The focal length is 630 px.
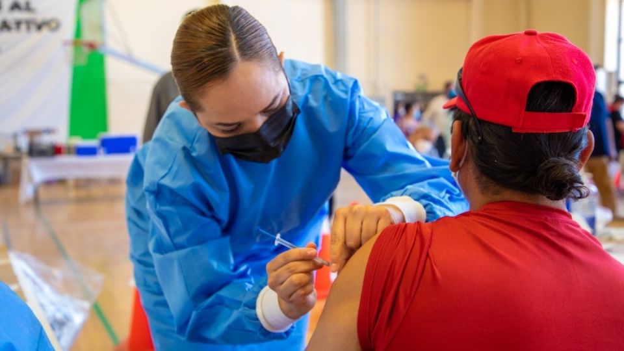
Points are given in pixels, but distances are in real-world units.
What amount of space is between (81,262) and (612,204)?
389 centimetres

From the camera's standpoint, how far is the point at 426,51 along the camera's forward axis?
35.4ft

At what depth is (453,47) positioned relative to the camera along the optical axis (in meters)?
10.8

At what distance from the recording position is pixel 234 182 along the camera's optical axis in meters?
1.30

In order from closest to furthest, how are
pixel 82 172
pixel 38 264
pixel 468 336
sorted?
pixel 468 336 → pixel 38 264 → pixel 82 172

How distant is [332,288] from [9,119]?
5271 millimetres

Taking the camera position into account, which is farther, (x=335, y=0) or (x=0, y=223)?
(x=335, y=0)

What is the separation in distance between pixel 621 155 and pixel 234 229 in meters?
6.57

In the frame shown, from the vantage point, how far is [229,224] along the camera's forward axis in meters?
1.35

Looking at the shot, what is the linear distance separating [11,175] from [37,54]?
4.24m

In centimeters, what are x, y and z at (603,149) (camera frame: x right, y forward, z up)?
(216, 463, 19)

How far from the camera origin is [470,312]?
0.75m

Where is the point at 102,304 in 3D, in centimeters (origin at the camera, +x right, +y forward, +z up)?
(-110, 329, -68)

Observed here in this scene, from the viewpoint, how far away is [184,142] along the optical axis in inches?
49.1

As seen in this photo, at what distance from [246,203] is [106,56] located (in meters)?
8.42

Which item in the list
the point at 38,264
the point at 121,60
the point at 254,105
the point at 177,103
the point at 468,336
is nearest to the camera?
the point at 468,336

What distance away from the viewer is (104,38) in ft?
26.0

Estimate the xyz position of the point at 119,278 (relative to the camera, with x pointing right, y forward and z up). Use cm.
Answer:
(-116, 378, -62)

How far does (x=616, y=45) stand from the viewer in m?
8.02

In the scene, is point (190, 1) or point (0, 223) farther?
point (190, 1)

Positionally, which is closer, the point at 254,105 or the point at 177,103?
the point at 254,105

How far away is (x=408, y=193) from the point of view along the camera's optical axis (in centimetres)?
119

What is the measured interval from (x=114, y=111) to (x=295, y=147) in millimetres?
8468
